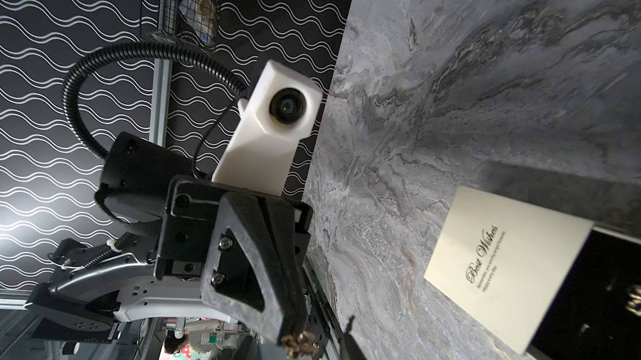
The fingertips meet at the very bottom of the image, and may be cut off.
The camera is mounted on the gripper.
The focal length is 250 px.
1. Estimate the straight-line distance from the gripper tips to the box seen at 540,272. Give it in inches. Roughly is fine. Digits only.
6
